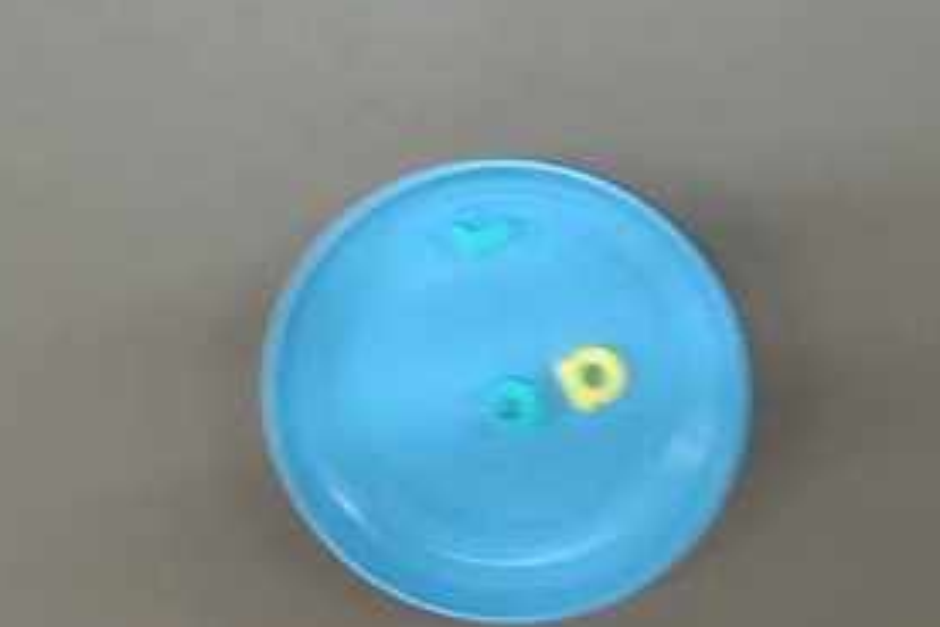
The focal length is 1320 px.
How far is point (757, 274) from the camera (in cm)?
54.7
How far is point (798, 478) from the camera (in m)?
0.564
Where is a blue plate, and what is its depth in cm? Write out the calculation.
Pixel: (509, 393)
Endpoints: (263, 391), (750, 391)
Apparent span = 750 - 263 = 487 px
Physical span ≈ 19.9 cm
Depth = focal length × physical span / apparent span = 1320 × 19.9 / 487 = 53.9 cm
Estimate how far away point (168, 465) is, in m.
0.585
